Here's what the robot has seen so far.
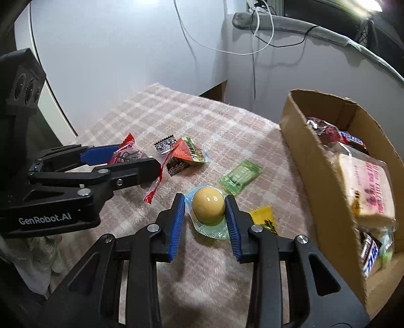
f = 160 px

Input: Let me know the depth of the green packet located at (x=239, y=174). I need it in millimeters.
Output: The green packet located at (x=239, y=174) sits about 160 millimeters away.
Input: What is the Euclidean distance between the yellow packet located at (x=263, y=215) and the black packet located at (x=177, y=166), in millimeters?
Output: 107 millimeters or so.
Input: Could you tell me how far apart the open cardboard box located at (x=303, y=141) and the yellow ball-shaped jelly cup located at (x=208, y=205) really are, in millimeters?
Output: Approximately 110 millimeters.
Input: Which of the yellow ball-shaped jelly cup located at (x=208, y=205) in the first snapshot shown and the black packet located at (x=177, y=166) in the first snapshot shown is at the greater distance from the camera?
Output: The black packet is the farther one.
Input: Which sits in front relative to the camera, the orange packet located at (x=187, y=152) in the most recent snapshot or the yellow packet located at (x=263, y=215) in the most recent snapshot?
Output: I'd say the yellow packet.
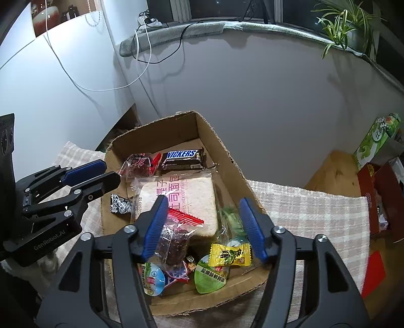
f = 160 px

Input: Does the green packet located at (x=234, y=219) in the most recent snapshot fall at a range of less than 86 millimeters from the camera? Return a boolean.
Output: false
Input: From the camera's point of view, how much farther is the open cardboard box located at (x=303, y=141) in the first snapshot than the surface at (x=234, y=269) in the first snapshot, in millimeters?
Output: 28 millimeters farther.
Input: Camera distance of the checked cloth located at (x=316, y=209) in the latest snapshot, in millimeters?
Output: I'd estimate 181 millimeters.
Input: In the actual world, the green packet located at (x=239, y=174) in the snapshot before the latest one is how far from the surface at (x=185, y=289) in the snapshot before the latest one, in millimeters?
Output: Looks like 124 millimeters.
